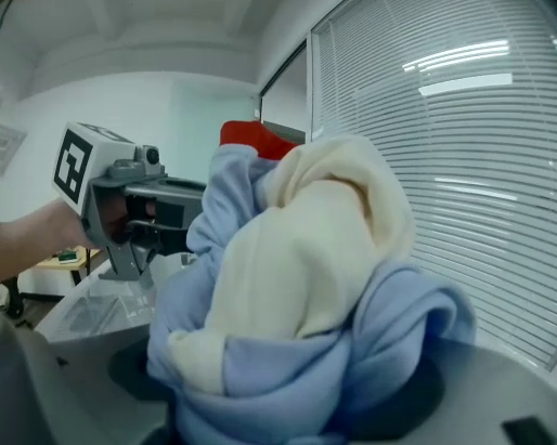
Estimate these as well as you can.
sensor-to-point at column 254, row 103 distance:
1.45 meters
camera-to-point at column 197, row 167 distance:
1.30 meters
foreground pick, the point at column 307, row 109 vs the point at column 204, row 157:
the point at column 307, row 109
